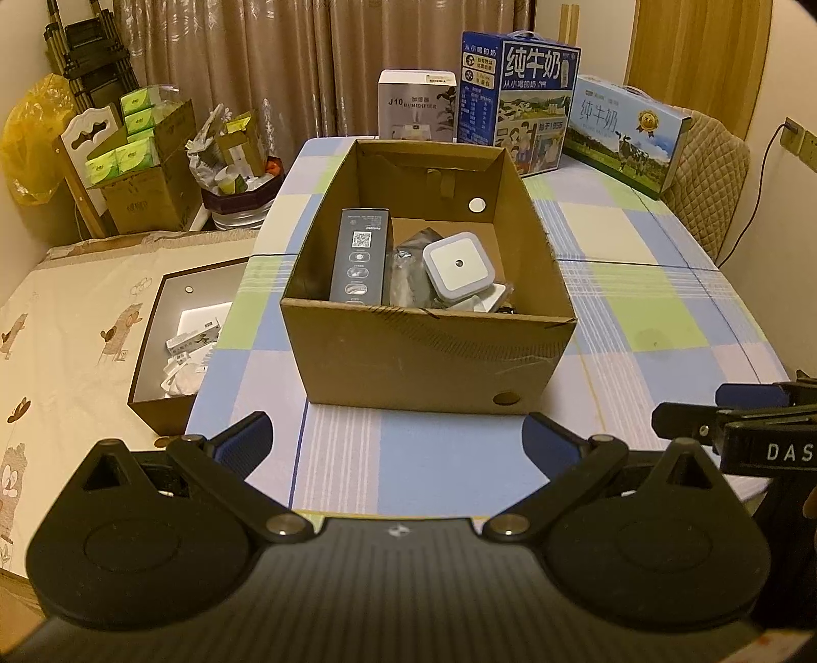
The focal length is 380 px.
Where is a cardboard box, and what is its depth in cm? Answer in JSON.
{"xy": [392, 357], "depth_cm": 28.7}
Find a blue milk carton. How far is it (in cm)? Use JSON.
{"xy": [517, 81], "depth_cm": 51.7}
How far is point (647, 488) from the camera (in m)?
0.061
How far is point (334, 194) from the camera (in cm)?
40.2
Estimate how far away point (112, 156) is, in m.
0.829
